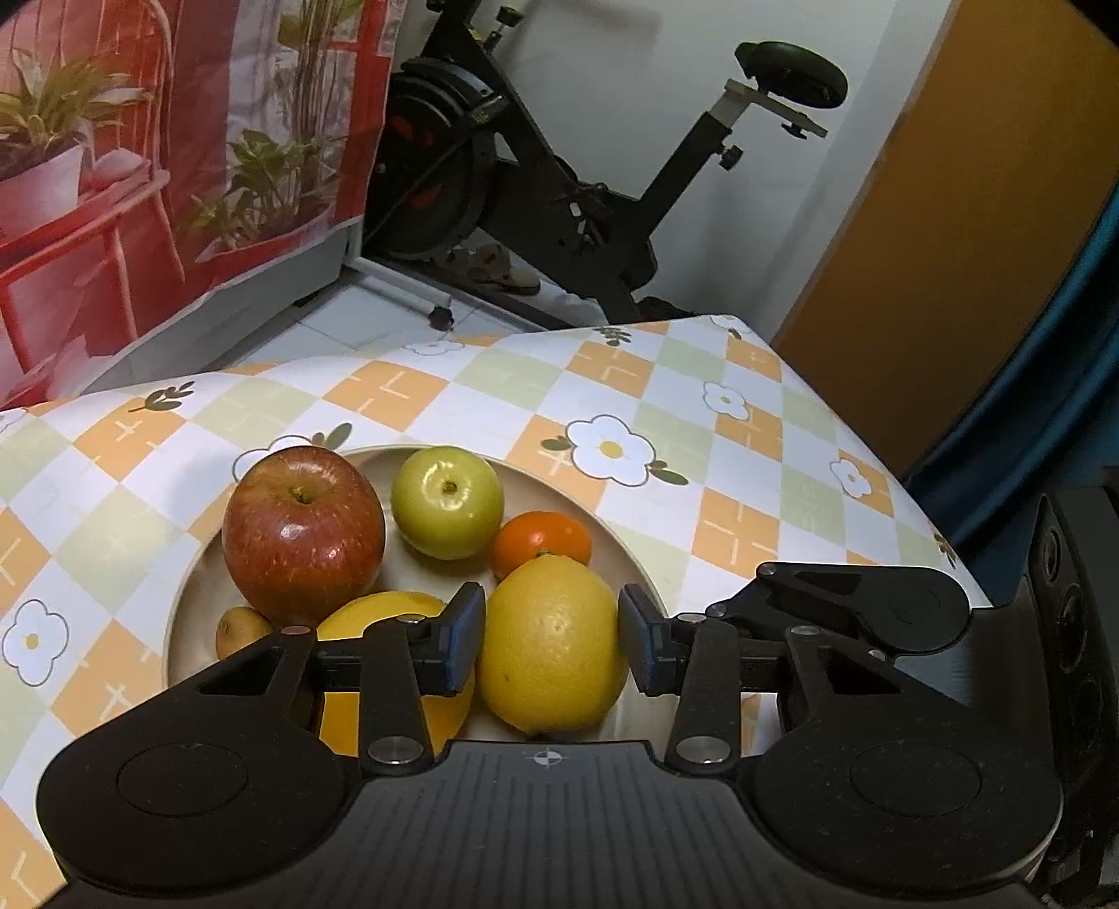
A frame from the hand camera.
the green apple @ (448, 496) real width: 0.046 m
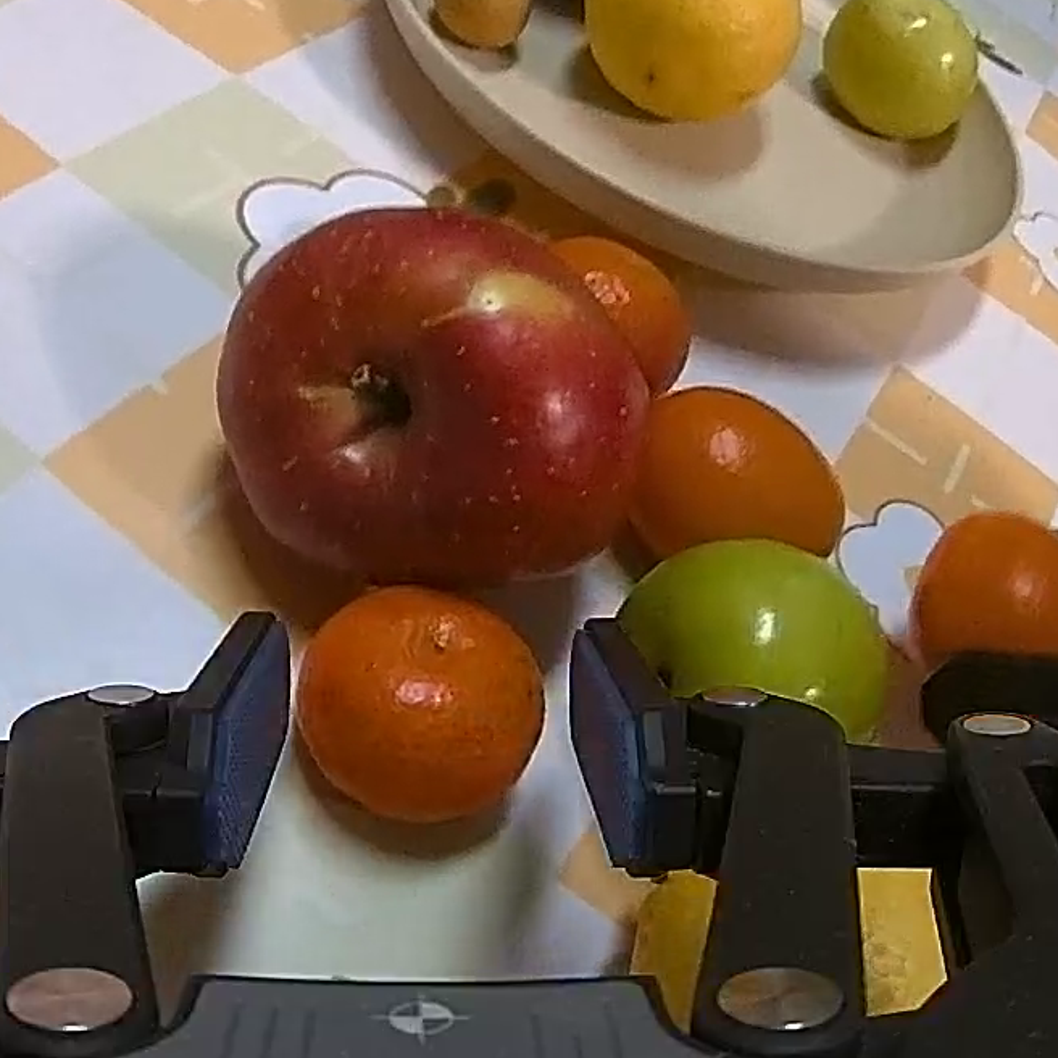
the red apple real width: 0.065 m
